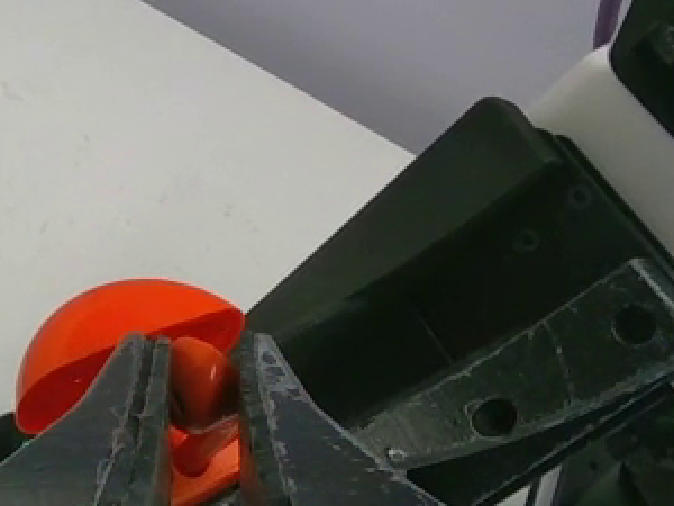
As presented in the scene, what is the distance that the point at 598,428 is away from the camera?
0.667 feet

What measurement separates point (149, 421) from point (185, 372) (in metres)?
0.04

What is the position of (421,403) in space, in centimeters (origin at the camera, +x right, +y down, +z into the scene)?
(1.7, 3.1, 18.4)

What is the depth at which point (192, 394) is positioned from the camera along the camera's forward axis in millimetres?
140

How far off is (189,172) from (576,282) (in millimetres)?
469

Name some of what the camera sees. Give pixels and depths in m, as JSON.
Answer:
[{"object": "red earbud", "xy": [201, 372], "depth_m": 0.141}]

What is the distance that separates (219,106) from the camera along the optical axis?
0.71 m

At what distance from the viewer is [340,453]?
9.4 cm

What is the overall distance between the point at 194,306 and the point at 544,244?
0.283ft

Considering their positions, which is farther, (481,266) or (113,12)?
(113,12)

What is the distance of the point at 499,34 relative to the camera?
2.370 feet

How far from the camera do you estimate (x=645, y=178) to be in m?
0.20

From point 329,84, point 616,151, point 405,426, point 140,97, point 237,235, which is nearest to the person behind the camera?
point 405,426

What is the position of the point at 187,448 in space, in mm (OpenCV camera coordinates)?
(-27, 36, 159)

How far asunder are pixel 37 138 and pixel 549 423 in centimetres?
50.6

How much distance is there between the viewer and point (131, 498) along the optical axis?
0.08 metres

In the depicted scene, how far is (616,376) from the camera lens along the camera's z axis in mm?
182

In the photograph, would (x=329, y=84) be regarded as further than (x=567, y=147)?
Yes
